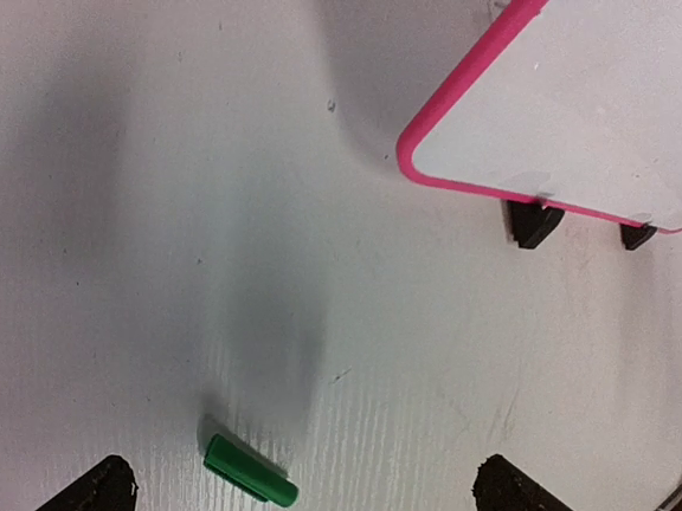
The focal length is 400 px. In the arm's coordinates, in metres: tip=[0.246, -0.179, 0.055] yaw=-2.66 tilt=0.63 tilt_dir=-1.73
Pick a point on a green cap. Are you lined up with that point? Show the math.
Green cap: at (230, 461)
Going straight down, the gripper lands at: (245, 414)
Error right in the picture ≈ -0.008 m
Error up in the picture ≈ -0.017 m
Picture right, in the arm's axes = (cos(yaw), sin(yaw)) = (cos(-2.66), sin(-2.66)) = (-0.886, -0.463)
Picture up, in the arm's axes = (-sin(yaw), cos(yaw)) = (0.463, -0.886)
Move = error right · picture right + error up · picture up = -0.008 · (-0.886, -0.463) + (-0.017) · (0.463, -0.886) = (-0.001, 0.019) m
New position = tip + move = (0.246, -0.179) + (-0.001, 0.019) = (0.245, -0.160) m
Length of the move = √((-0.001)² + 0.019²) = 0.019 m
Lined up (within 0.02 m)? 0.019 < 0.02, so yes
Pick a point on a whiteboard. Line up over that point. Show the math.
Whiteboard: at (567, 111)
Going straight down, the gripper lands at: (245, 414)
Error right in the picture ≈ 0.098 m
Error up in the picture ≈ 0.114 m
Picture right, in the arm's axes = (cos(yaw), sin(yaw)) = (cos(-2.66), sin(-2.66)) = (-0.886, -0.463)
Picture up, in the arm's axes = (-sin(yaw), cos(yaw)) = (0.463, -0.886)
Move = error right · picture right + error up · picture up = 0.098 · (-0.886, -0.463) + 0.114 · (0.463, -0.886) = (-0.034, -0.146) m
New position = tip + move = (0.246, -0.179) + (-0.034, -0.146) = (0.212, -0.325) m
Length of the move = √((-0.034)² + (-0.146)²) = 0.150 m
Lined up before the move (within 0.02 m)? 0.150 ≥ 0.02, so no
